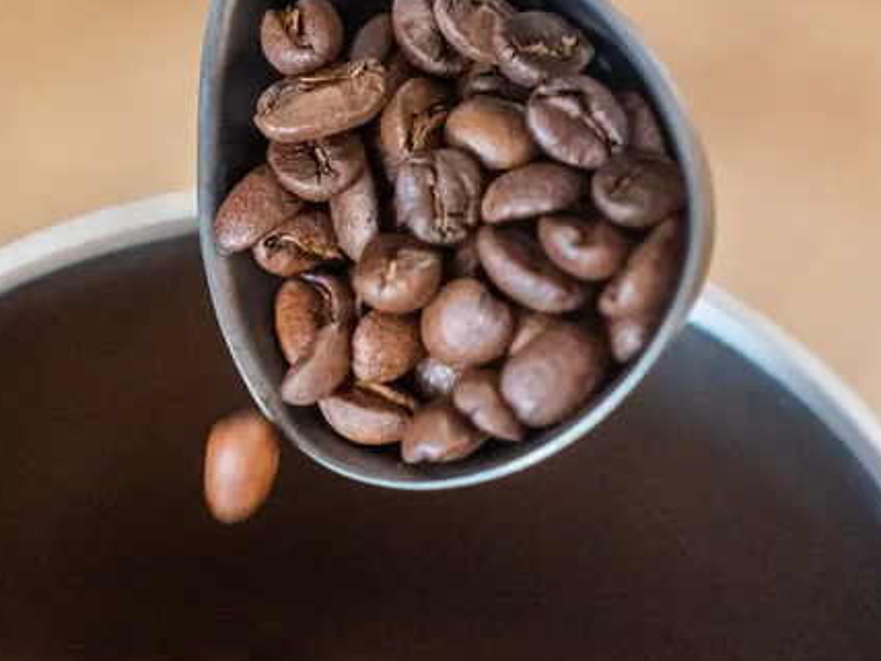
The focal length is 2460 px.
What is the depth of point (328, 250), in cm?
21.8
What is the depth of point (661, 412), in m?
0.217
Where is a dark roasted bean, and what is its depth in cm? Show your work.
Position in the image: (322, 101)
Edge pixels: (256, 122), (385, 83)
Apparent size = √((385 - 256)² + (122 - 83)²) = 135 px
Actual size ≈ 1.2 cm
Depth = focal length · actual size / apparent size = 2460 · 1.2 / 135 = 21.9 cm
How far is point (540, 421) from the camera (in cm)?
20.2
